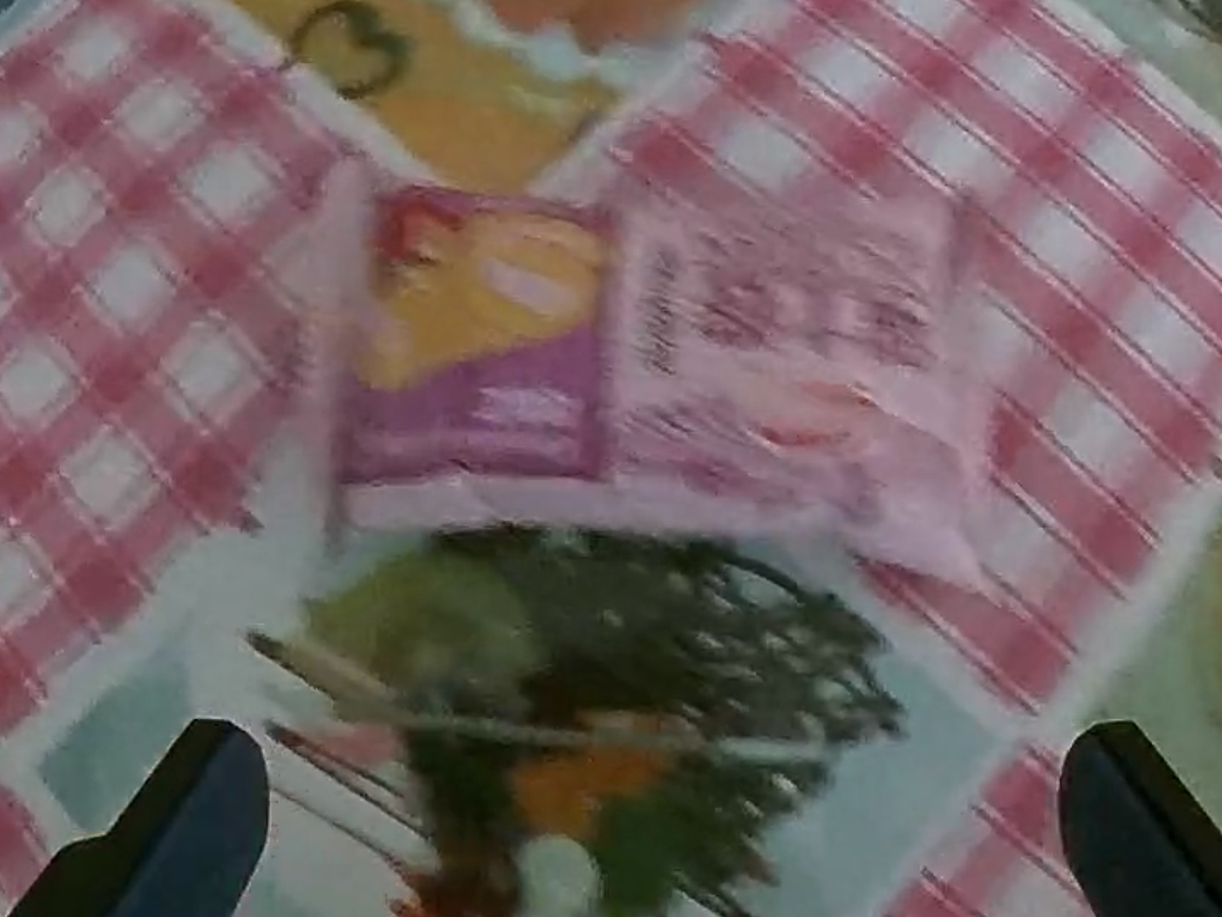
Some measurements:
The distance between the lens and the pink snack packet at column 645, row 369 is 5.3 inches.
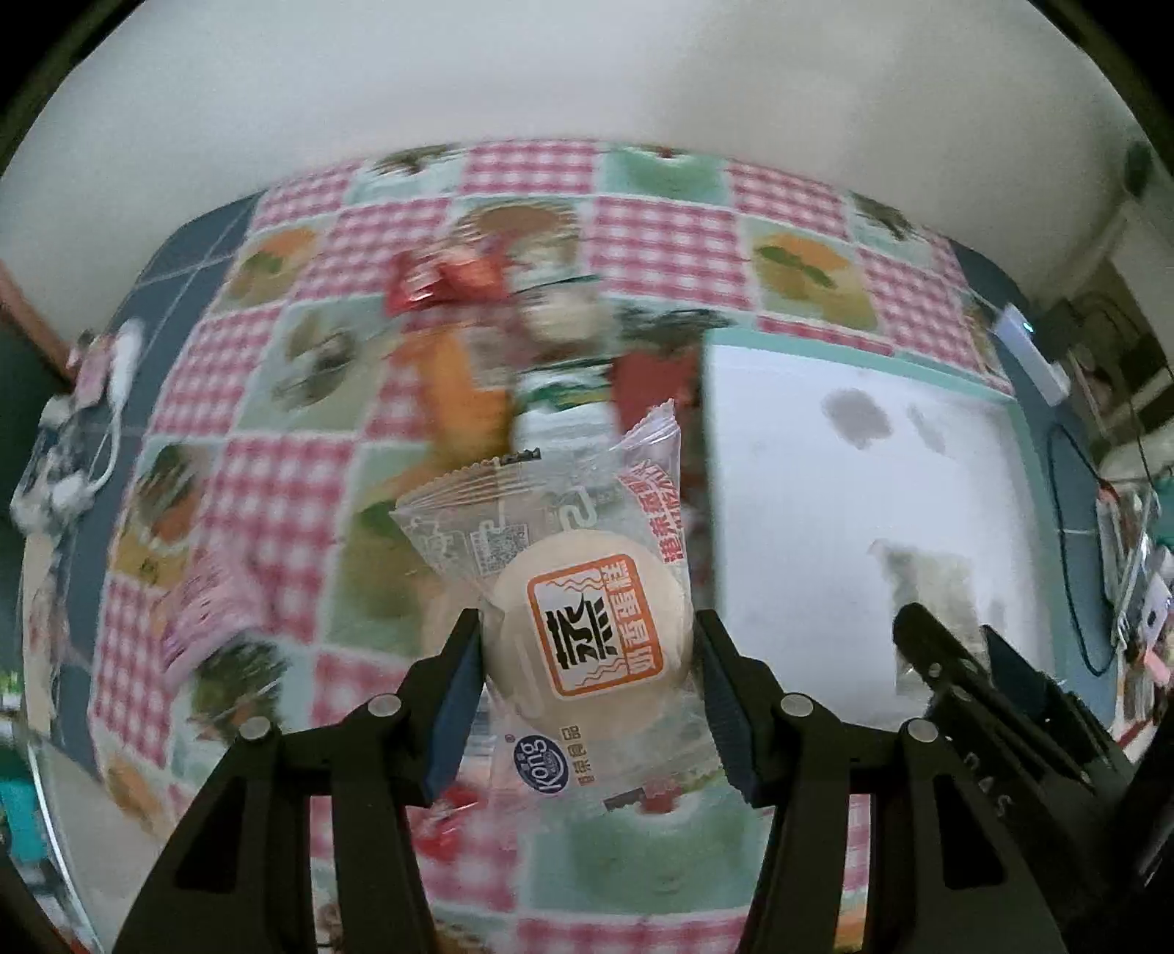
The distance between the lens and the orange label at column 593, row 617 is 3.7 inches.
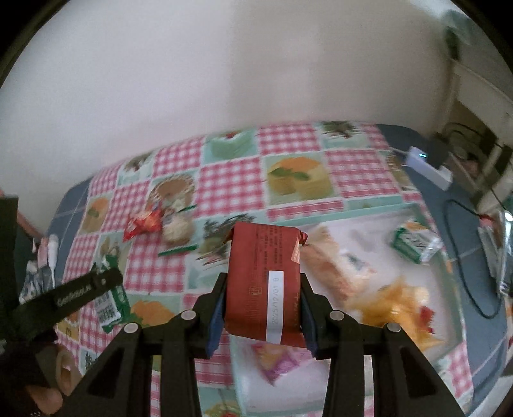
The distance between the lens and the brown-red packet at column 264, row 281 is 4.0 inches.
